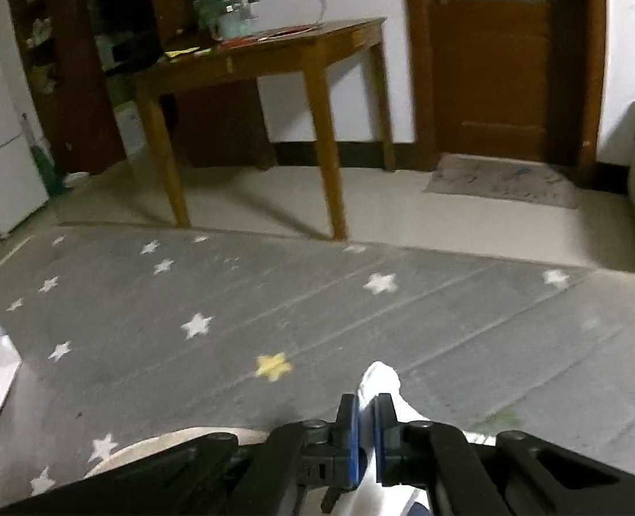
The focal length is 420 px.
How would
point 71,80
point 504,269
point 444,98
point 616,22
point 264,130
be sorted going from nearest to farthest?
point 504,269 < point 616,22 < point 444,98 < point 264,130 < point 71,80

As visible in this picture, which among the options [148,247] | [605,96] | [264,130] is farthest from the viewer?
[264,130]

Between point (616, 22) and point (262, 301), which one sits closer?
point (262, 301)

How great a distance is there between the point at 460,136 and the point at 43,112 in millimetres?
3213

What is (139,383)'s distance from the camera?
27.8cm

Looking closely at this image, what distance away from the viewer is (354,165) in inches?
87.10

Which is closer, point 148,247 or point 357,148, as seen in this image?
point 148,247

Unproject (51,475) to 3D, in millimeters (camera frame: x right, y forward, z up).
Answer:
(-183, 219, -138)

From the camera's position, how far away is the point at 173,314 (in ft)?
1.104

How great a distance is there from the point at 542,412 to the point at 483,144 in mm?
2086

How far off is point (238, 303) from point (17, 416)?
0.704 ft

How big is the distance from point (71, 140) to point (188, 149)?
1303 mm

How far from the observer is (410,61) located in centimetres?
179.1

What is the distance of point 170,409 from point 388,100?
1941 mm

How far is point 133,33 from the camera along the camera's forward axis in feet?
9.942

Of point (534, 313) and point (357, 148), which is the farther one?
point (357, 148)

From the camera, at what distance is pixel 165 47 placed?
223.3 centimetres

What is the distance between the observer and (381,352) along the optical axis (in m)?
0.265

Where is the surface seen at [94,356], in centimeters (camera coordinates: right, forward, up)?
(-18.4, 31.0, -7.5)

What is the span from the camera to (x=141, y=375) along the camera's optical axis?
11.21 inches

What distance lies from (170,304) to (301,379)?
0.496 ft

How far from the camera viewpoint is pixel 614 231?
4.545 feet

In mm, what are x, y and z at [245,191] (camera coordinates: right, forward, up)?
(-381, 2214, 349)
